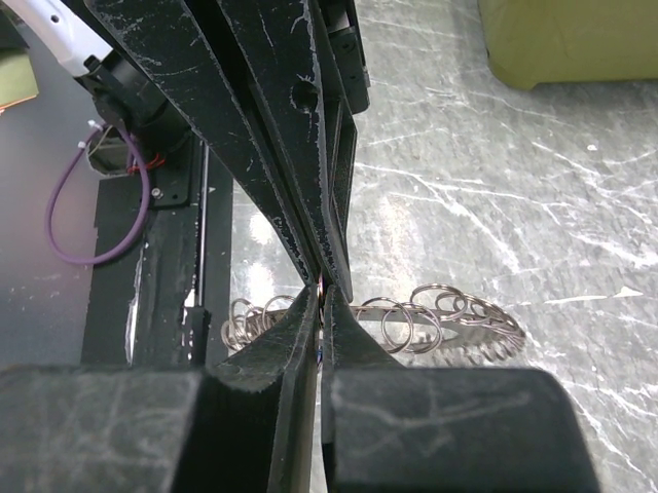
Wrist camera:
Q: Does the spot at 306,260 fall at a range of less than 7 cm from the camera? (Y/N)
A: N
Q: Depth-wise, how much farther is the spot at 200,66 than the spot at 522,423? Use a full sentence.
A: Subtracting the depth of the spot at 522,423 from that of the spot at 200,66 gives 7.5 cm.
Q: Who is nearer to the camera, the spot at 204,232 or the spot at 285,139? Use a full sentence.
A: Of the spot at 204,232 and the spot at 285,139, nearest the camera position is the spot at 285,139.
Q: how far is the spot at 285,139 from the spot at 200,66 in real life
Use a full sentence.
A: The segment joining the spot at 200,66 and the spot at 285,139 has a length of 3.0 cm.
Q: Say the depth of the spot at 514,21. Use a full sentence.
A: The spot at 514,21 is at a depth of 43.9 cm.
